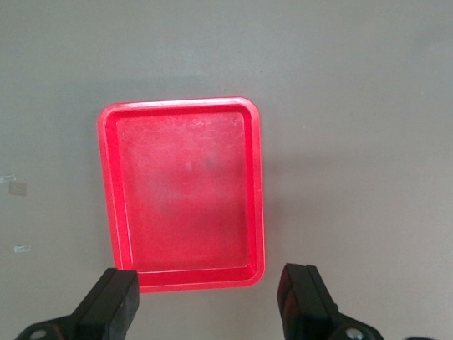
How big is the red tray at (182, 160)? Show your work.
Real size ~ 33.1 cm
Opposite edges: (177, 101), (187, 289)
Size in the image = sqrt((187 - 177)**2 + (289 - 101)**2) = 188 px
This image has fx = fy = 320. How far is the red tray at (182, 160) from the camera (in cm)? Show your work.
Distance from the camera = focal length * real size / size in the image = 320 * 33.1 / 188 = 56.3 cm
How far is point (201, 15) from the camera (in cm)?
52.3
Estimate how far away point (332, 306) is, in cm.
19.7
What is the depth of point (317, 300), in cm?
20.6
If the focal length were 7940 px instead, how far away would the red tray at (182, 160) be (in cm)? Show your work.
Distance from the camera = focal length * real size / size in the image = 7940 * 33.1 / 188 = 1397.9 cm
